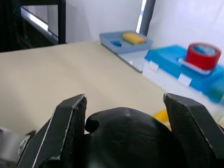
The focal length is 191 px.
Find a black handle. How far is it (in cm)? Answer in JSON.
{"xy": [128, 165], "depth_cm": 6.4}
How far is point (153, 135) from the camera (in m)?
0.08
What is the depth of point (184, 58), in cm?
63.9
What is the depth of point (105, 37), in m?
0.90
